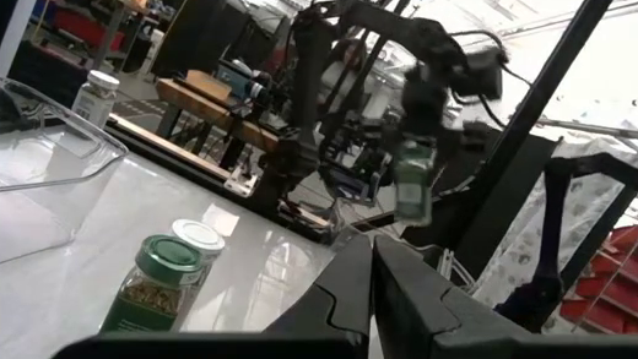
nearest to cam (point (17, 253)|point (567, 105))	Point (17, 253)
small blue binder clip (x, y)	No small blue binder clip visible
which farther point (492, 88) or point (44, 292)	Point (492, 88)
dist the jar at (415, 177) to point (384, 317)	0.481 meters
